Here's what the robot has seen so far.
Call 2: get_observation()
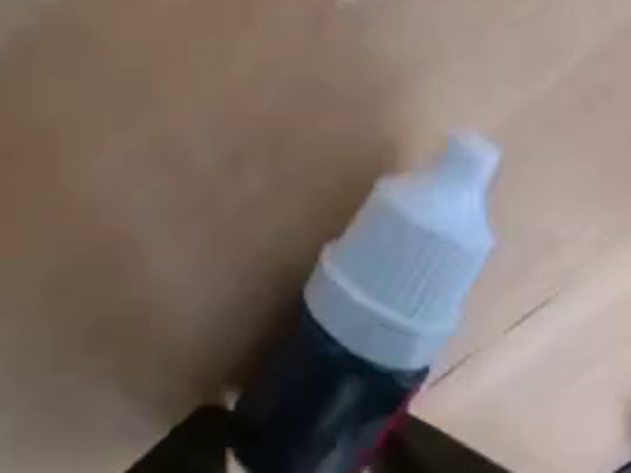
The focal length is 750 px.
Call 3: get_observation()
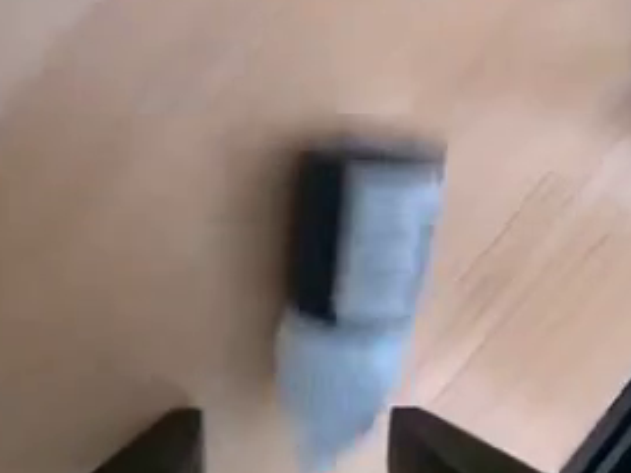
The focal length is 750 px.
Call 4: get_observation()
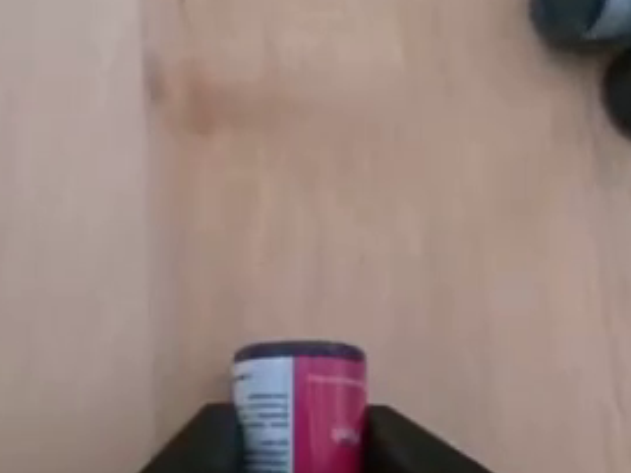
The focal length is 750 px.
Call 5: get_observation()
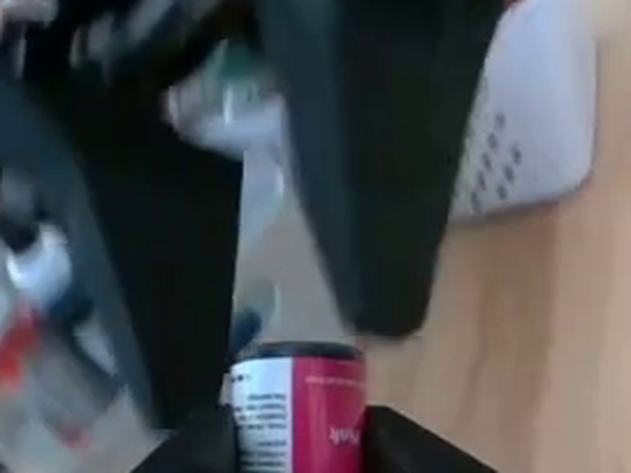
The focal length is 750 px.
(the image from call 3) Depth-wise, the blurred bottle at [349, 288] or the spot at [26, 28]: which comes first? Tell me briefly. the spot at [26, 28]
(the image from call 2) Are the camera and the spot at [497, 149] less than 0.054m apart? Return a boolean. false
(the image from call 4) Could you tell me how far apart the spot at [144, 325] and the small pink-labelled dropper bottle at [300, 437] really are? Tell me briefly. 0.028m or so.
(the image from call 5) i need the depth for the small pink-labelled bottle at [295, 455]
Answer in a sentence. It's about 0.094m away.
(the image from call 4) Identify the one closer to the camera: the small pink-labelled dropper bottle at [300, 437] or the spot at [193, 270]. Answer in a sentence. The nearer one is the small pink-labelled dropper bottle at [300, 437].
